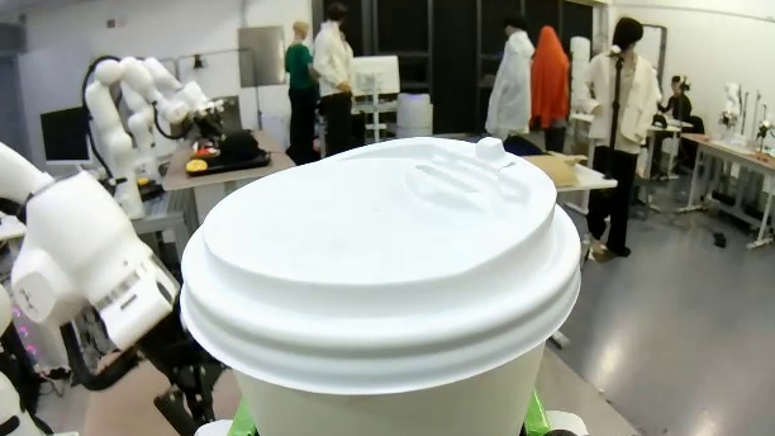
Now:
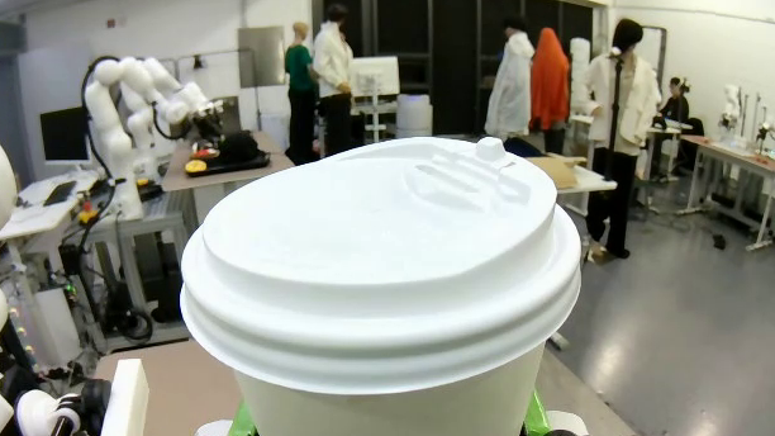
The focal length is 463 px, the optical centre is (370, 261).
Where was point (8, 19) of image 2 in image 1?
[8, 20]
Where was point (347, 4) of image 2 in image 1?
[347, 3]
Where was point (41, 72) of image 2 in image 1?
[41, 73]
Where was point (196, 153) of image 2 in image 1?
[197, 153]
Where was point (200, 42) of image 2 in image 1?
[200, 42]
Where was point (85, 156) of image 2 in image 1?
[86, 156]
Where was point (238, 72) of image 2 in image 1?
[239, 72]
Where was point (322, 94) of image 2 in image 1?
[322, 93]
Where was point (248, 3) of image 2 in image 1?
[248, 2]
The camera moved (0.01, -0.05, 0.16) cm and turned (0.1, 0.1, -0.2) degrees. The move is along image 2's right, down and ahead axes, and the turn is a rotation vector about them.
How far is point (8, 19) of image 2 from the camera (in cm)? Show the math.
Match in image 1: (8, 20)
Lens distortion: too large to triangulate
Depth by eye ≈ 404.0 cm
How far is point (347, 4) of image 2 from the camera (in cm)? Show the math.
Match in image 1: (347, 3)
Lens distortion: too large to triangulate
Depth by eye ≈ 574.1 cm
